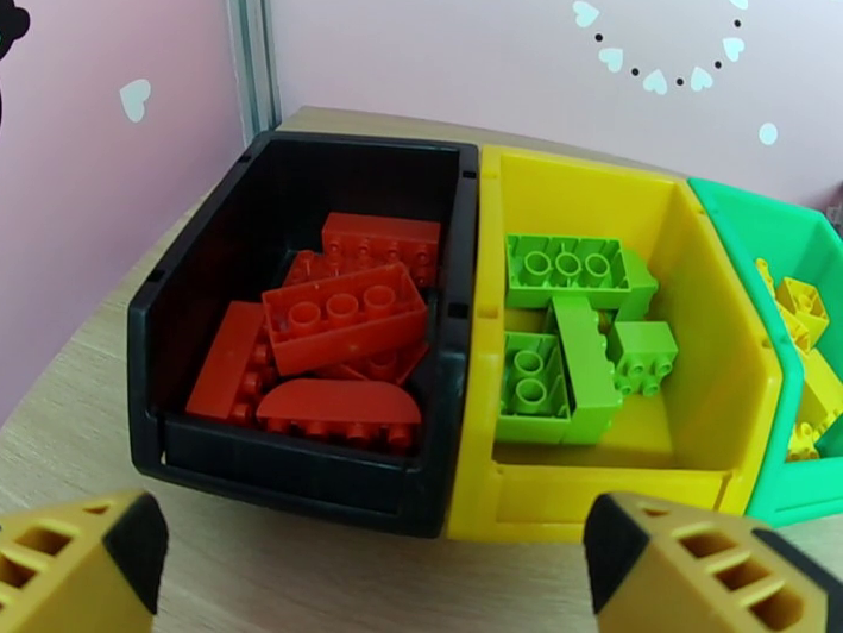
In the gripper's forward direction, the gap from the tips to the yellow bin at (689,443) measures 2.7 inches.
With respect to the fingers, the yellow bin at (689,443) is located on the right.
Counting only the direction the gripper points, the black bin at (266,212) is ahead of the jaw tips by 7.8 inches.
Horizontally, the black bin at (266,212) is offset from the gripper to the left.
